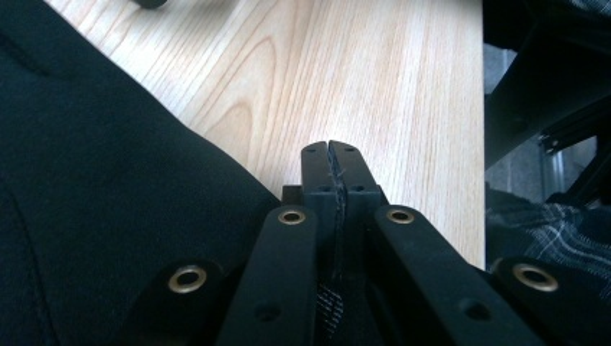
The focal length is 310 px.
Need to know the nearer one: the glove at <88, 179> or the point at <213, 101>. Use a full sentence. Comparing how far the glove at <88, 179> and the point at <213, 101> are from the camera, the nearer is the glove at <88, 179>.
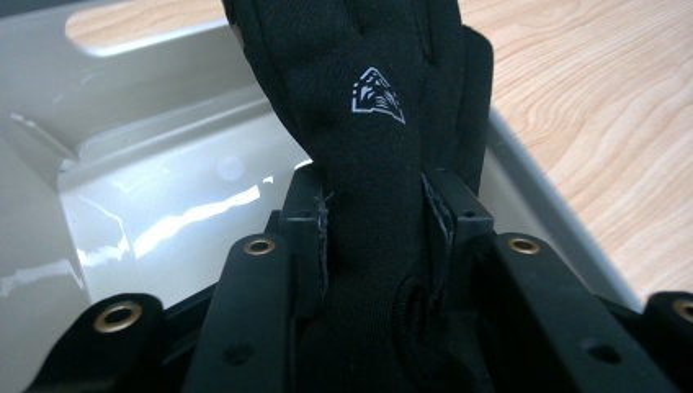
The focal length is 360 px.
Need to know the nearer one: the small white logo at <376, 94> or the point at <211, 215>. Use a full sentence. Comparing how far the small white logo at <376, 94> and the point at <211, 215> are from the camera, the nearer is the small white logo at <376, 94>.
